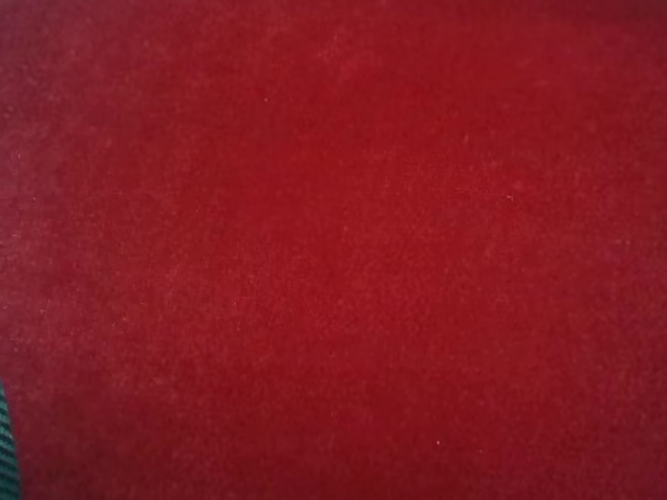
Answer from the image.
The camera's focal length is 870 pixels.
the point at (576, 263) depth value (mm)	410
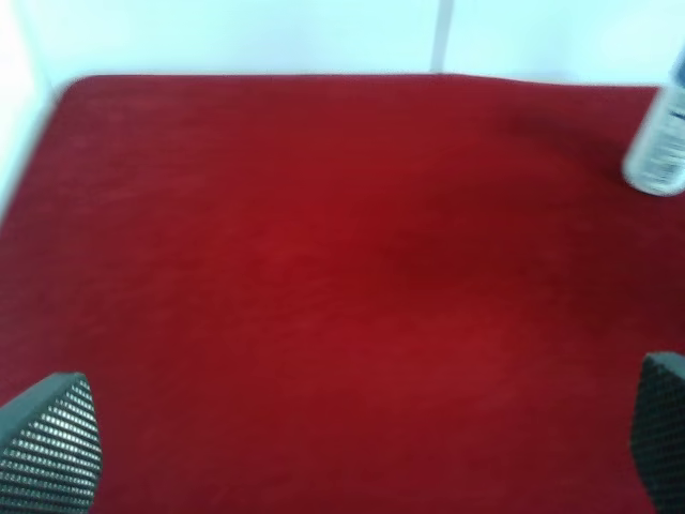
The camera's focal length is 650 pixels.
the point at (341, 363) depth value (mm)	438
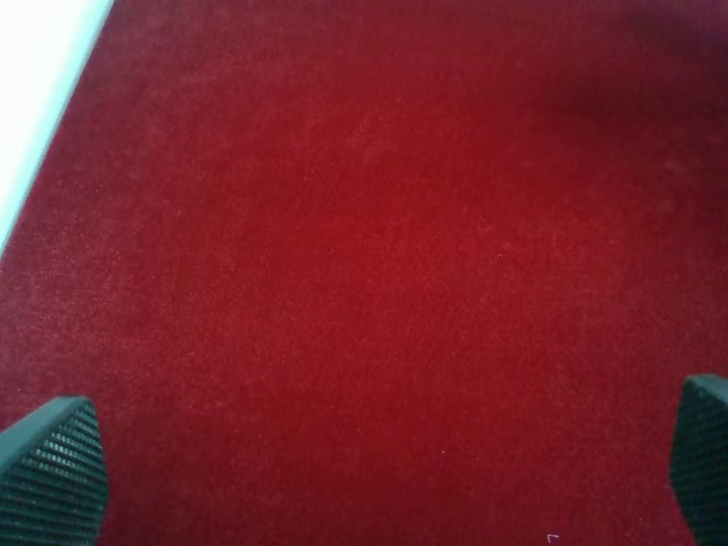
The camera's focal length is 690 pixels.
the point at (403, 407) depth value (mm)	376
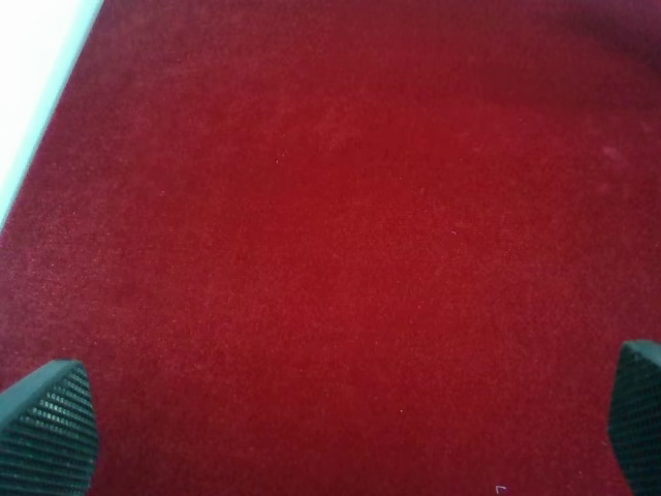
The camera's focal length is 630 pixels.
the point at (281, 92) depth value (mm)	507
